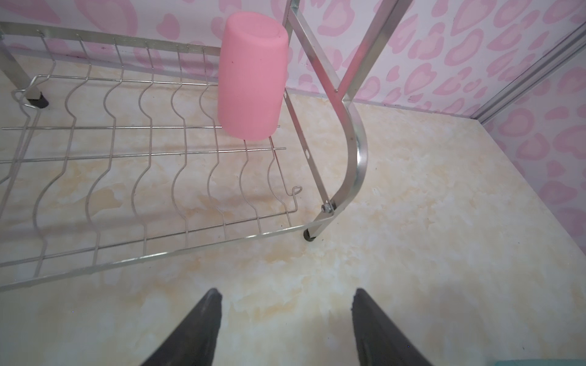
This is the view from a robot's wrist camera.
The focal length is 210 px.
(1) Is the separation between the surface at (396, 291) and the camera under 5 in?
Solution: No.
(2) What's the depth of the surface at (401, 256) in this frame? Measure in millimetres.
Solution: I'd say 305 mm.
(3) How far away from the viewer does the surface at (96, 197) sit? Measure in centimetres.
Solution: I'd say 21.9 cm.
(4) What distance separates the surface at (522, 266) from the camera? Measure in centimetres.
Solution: Looks like 36.9 cm.
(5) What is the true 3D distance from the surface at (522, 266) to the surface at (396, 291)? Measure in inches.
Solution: They're about 10.8 in apart.
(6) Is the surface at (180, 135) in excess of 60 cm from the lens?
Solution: No.
